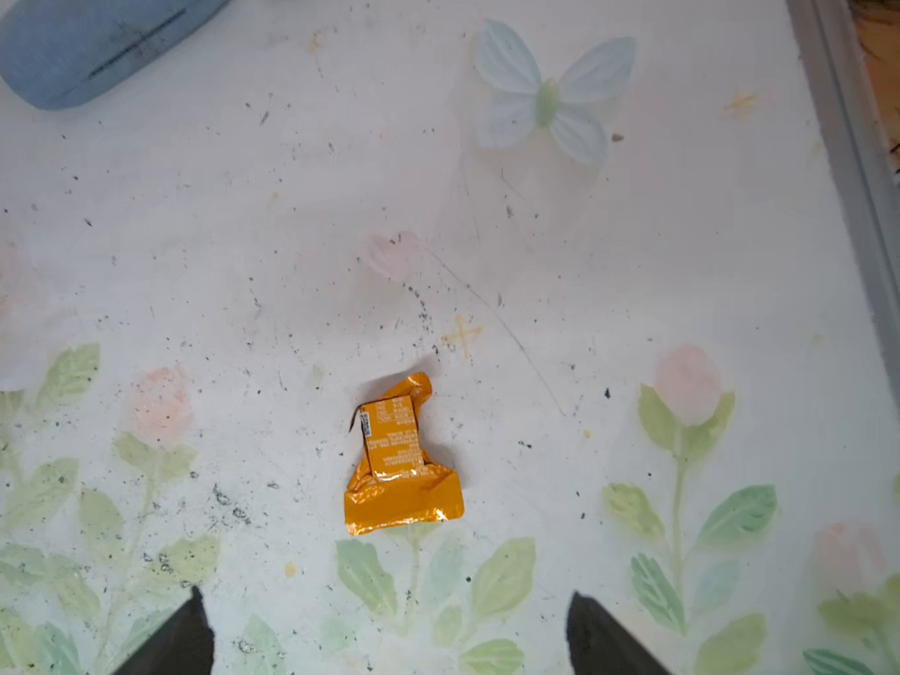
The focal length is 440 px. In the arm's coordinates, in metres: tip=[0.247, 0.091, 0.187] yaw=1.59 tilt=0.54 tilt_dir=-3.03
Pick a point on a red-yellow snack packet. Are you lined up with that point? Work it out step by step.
Red-yellow snack packet: pixel (402, 490)
Where the gripper would land: (399, 486)
Offset right in the image ≈ 0.002 m
Offset up in the image ≈ -0.002 m
Image right, in the arm's axes = (cos(yaw), sin(yaw)) = (cos(1.59), sin(1.59)) = (-0.019, 1.000)
Image up, in the arm's axes = (-sin(yaw), cos(yaw)) = (-1.000, -0.019)
Move = offset right · image right + offset up · image up = 0.002 · (-0.019, 1.000) + (-0.002) · (-1.000, -0.019) = (0.002, 0.002) m
Target = tip + move = (0.247, 0.091) + (0.002, 0.002) = (0.249, 0.093) m
Length of the move = √(0.002² + 0.002²) = 0.003 m
Lined up (within 0.02 m)? 0.003 < 0.02, so yes
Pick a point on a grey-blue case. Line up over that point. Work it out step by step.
Grey-blue case: pixel (107, 12)
Where the gripper would land: (399, 486)
Offset right in the image ≈ -0.173 m
Offset up in the image ≈ 0.266 m
Image right, in the arm's axes = (cos(yaw), sin(yaw)) = (cos(1.59), sin(1.59)) = (-0.019, 1.000)
Image up, in the arm's axes = (-sin(yaw), cos(yaw)) = (-1.000, -0.019)
Move = offset right · image right + offset up · image up = -0.173 · (-0.019, 1.000) + 0.266 · (-1.000, -0.019) = (-0.263, -0.178) m
Target = tip + move = (0.247, 0.091) + (-0.263, -0.178) = (-0.016, -0.087) m
Length of the move = √((-0.263)² + (-0.178)²) = 0.318 m
Already lined up (within 0.02 m)? 0.318 ≥ 0.02, so no
